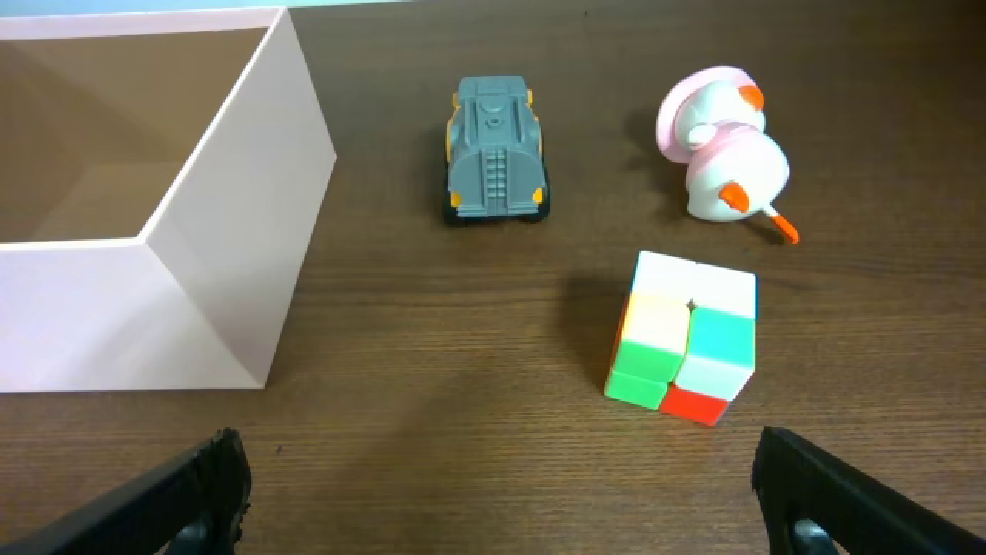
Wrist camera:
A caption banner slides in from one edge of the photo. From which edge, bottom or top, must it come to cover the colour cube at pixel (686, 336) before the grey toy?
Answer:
bottom
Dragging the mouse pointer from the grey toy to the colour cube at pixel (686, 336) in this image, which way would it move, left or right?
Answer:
right
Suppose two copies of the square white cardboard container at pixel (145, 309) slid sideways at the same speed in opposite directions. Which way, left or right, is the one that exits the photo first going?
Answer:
left
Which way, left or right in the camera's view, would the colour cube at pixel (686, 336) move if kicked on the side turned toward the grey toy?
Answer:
right
